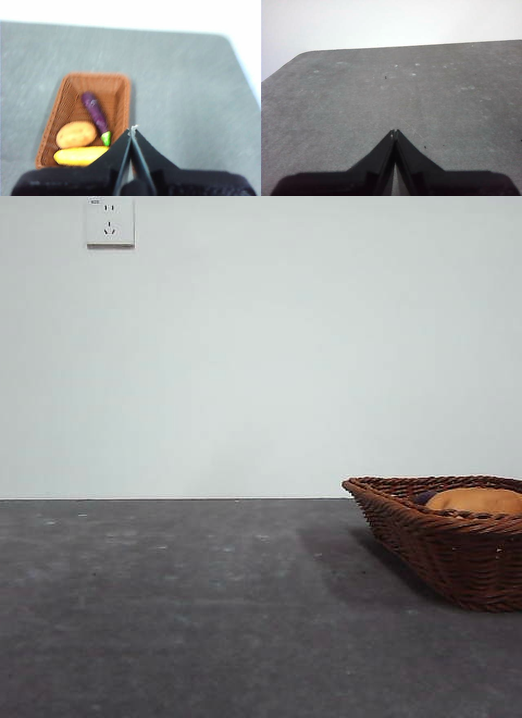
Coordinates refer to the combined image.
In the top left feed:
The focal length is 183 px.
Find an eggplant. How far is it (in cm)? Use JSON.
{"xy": [96, 114], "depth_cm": 47.8}
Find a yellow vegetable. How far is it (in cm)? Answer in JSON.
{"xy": [79, 155], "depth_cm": 41.2}
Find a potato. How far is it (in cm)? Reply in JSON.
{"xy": [76, 134], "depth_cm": 42.2}
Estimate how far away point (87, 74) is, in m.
0.54
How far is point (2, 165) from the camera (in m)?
0.44
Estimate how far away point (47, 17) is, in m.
0.78
